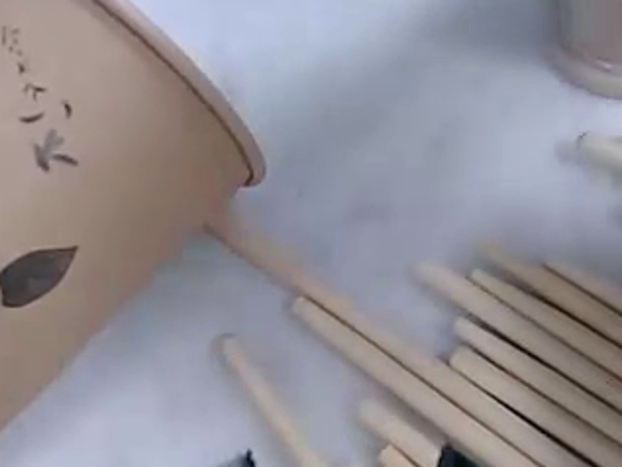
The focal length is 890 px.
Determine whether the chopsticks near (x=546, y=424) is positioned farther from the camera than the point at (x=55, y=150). yes
